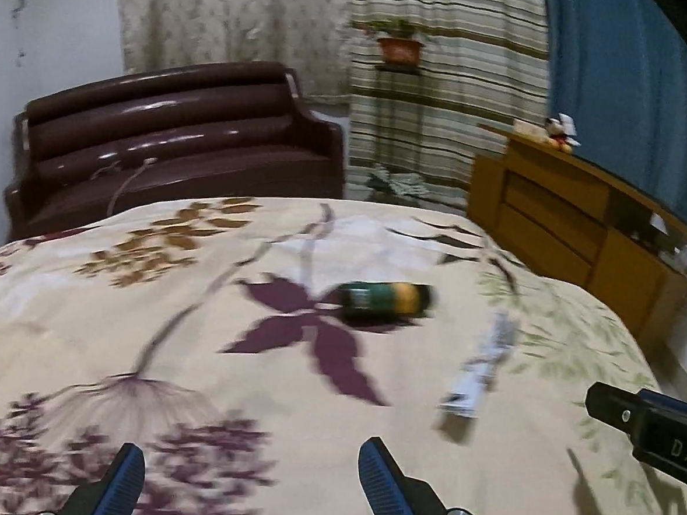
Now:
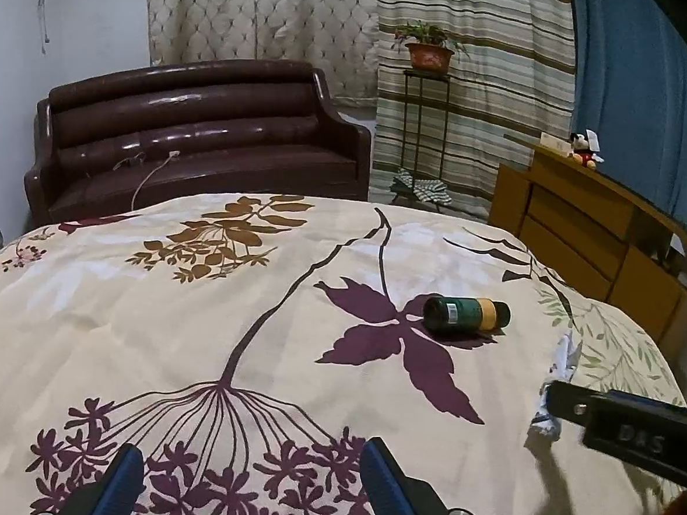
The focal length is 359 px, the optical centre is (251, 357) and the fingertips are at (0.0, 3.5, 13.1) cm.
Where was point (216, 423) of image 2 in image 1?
[124, 408]
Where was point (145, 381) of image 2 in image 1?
[73, 376]
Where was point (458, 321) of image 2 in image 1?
[371, 306]
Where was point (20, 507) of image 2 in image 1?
out of view
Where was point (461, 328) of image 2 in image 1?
[377, 313]
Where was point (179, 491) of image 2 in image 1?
[89, 466]
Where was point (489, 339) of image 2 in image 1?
[408, 322]
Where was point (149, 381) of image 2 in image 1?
[76, 375]
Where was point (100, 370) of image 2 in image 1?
[40, 369]
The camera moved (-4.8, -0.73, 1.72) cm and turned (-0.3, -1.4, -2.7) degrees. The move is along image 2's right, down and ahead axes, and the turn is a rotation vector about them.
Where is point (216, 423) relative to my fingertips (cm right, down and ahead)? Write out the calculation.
In image 1: (124, 408)
Lens distortion: too large to triangulate
Depth by eye ≈ 16.7 cm
Right of the camera = (x - centre x) · depth / focal length = (216 - 251) · 16.7 / 359 = -1.6 cm
Down from the camera = (y - centre y) · depth / focal length = (423 - 357) · 16.7 / 359 = 3.1 cm
Offset = (right, down, depth) - fingertips = (-1.6, 3.1, 16.7) - (0.0, 3.5, 13.1) = (-1.6, -0.4, 3.6) cm
Between the fingers? no
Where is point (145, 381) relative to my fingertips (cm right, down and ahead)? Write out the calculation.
In image 1: (73, 376)
Lens distortion: too large to triangulate
Depth by eye ≈ 18.8 cm
Right of the camera ≈ -5.7 cm
Down from the camera ≈ 1.3 cm
Offset = (right, down, depth) - fingertips = (-5.7, 1.3, 18.8) - (0.0, 3.5, 13.1) = (-5.7, -2.2, 5.7) cm
Between the fingers? no
